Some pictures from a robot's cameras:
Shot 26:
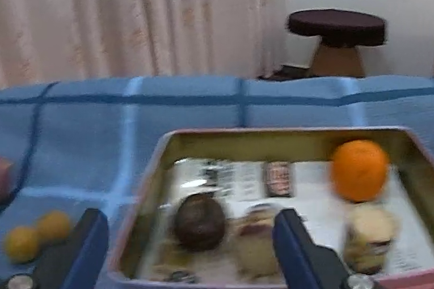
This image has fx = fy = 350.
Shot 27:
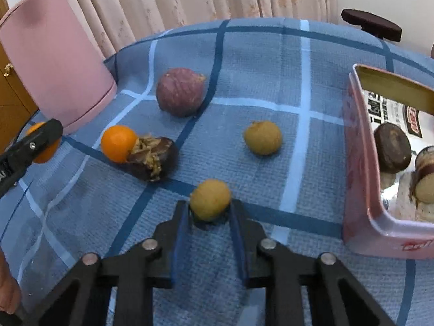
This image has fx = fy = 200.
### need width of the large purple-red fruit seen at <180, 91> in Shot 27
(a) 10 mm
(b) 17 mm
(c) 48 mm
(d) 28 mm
(c)

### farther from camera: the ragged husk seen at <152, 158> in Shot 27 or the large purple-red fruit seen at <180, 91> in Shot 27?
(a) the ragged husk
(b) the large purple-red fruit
(b)

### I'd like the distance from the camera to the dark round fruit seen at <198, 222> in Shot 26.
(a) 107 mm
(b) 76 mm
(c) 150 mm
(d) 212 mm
(d)

